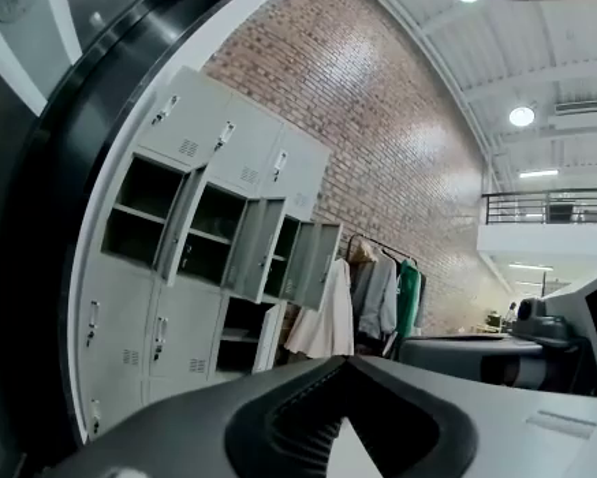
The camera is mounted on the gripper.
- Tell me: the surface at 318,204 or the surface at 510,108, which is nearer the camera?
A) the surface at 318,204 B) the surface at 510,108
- A
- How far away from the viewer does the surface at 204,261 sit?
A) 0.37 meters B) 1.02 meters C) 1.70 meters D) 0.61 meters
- B
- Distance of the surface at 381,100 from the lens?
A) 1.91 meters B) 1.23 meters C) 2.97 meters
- A
